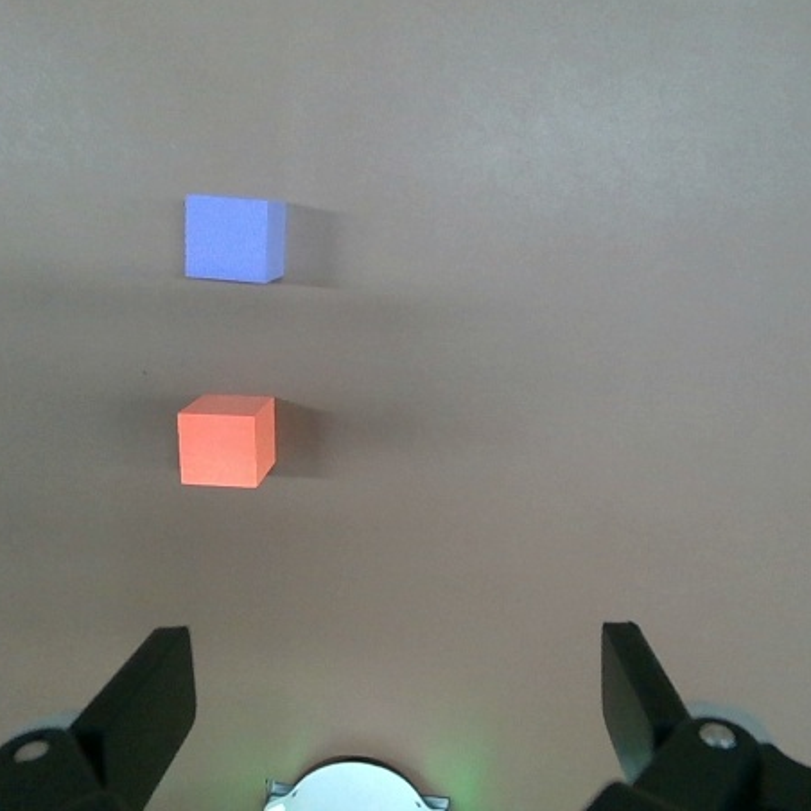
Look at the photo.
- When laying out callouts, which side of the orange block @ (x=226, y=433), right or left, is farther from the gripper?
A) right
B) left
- B
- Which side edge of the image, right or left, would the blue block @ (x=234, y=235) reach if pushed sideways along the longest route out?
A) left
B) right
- B
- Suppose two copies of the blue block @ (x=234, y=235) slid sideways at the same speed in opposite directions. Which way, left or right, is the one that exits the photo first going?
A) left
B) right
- A
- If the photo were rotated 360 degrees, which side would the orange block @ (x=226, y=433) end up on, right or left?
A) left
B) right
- A
